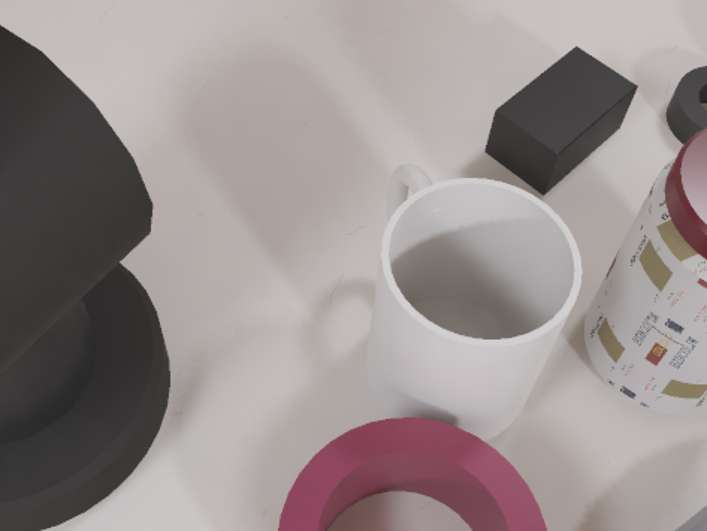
- Say the depth of pixel (x=474, y=252).
- 42.9 cm.
- Say the depth of the box seen at (x=559, y=118).
- 49.3 cm.
- Say the depth of the mug seen at (x=467, y=287).
- 45.6 cm.
- Say the depth of pixel (x=112, y=382).
- 39.9 cm.
- Say the depth of pixel (x=688, y=210).
- 34.6 cm.
